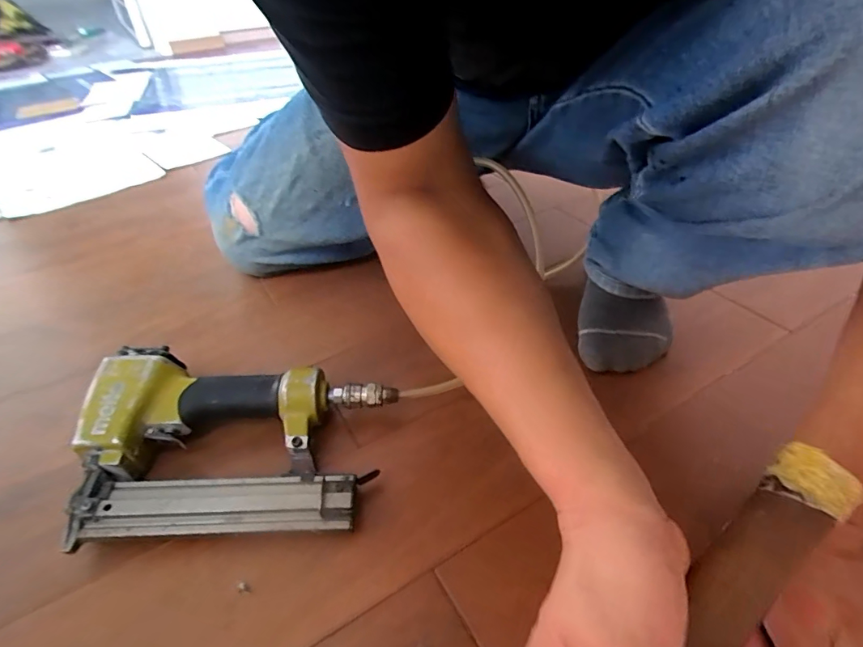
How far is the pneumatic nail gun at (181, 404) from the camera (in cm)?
39.6
